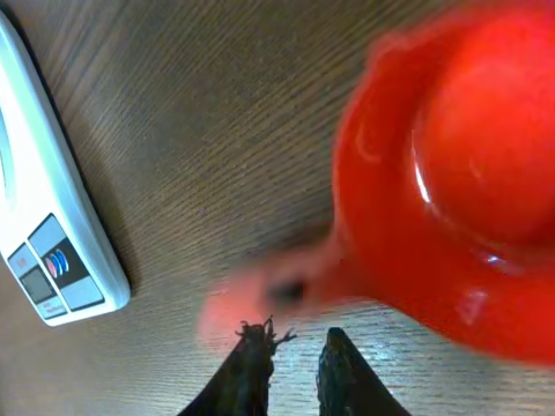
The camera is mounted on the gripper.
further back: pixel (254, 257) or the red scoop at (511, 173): pixel (254, 257)
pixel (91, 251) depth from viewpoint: 20.5 cm
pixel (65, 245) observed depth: 21.3 cm
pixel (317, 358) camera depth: 13.4 cm
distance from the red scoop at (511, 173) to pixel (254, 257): 9.1 cm
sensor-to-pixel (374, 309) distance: 11.2 cm
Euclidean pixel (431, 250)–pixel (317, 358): 6.6 cm
